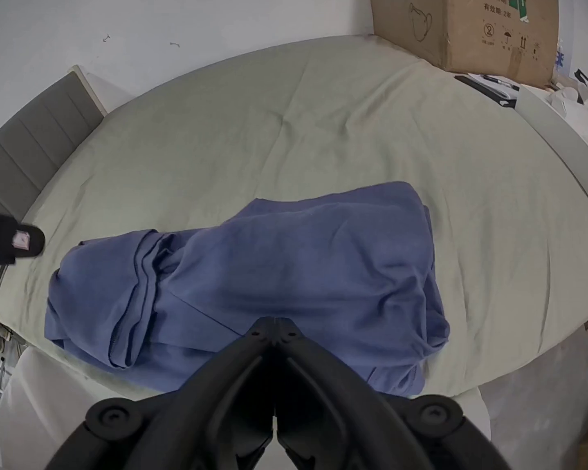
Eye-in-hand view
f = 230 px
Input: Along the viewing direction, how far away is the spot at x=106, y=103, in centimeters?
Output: From where the picture was taken, the spot at x=106, y=103 is about 89.4 cm away.
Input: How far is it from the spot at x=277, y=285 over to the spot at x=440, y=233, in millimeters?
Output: The segment joining the spot at x=277, y=285 and the spot at x=440, y=233 has a length of 160 mm.
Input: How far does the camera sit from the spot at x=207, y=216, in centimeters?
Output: The depth of the spot at x=207, y=216 is 25.7 cm.
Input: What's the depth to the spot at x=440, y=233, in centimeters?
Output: Seen from the camera, the spot at x=440, y=233 lies at a depth of 19.6 cm.
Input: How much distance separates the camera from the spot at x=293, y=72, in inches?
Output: Looking through the camera, the spot at x=293, y=72 is about 19.7 in away.
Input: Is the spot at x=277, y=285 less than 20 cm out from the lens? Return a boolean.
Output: True
